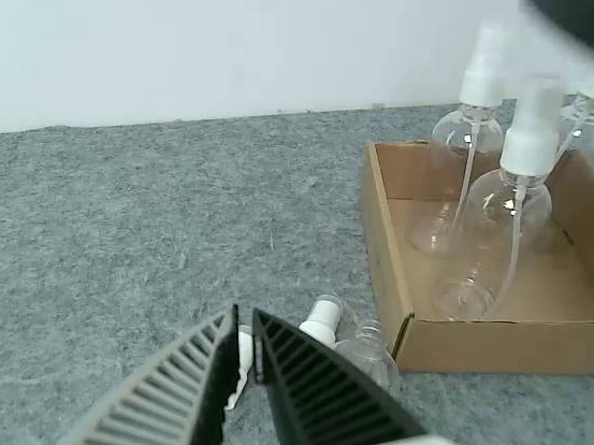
what is distance of pixel (257, 191) to the camera
Measure in millimetres. Reply in plain English.

I'd estimate 389 mm.

Looking at this photo, what's the depth of pixel (111, 14)? Measure in millimetres. Reply in plain English.

Somewhere near 398 mm.

What distance is pixel (11, 153) from the camera at? Measure in millimetres. Reply in plain English.

I'd say 418 mm.

